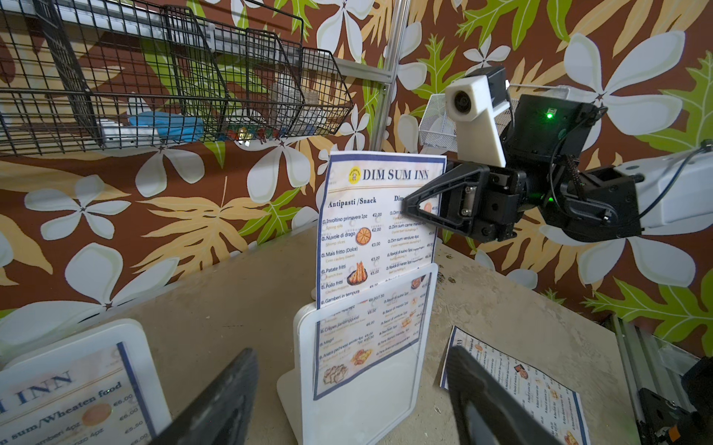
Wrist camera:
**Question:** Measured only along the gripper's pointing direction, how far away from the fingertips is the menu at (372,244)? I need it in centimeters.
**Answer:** 11.9

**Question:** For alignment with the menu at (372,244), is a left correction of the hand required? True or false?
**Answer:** false

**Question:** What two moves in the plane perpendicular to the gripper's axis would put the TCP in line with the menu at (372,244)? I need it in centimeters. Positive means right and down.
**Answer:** [1.5, 2.6]

